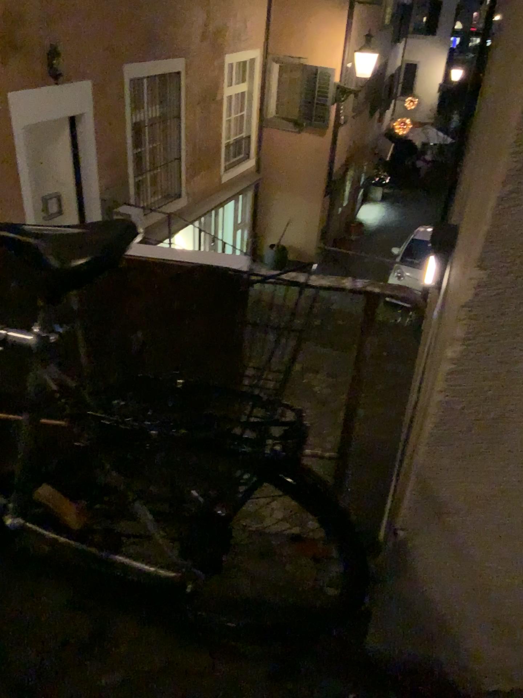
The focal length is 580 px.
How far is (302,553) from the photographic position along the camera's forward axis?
1.50 meters

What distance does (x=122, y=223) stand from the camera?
0.82 m

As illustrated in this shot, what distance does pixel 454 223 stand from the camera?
1.83 m

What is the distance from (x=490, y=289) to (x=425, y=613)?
2.51 ft

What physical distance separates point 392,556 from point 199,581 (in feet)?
1.86

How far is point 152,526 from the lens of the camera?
1.16 metres

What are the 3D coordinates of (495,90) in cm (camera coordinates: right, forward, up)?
(40, 98, 42)

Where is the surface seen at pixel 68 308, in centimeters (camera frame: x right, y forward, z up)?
(-41, 125, 7)

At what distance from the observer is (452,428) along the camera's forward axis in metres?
1.00

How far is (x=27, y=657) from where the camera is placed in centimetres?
135

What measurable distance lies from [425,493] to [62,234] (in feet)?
2.58

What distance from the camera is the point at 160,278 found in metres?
1.19

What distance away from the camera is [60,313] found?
4.08 ft

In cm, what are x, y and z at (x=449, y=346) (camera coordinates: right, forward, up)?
(32, 97, -1)

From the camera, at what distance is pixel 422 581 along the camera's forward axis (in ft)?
3.95

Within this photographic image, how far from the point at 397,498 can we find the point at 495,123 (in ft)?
2.29
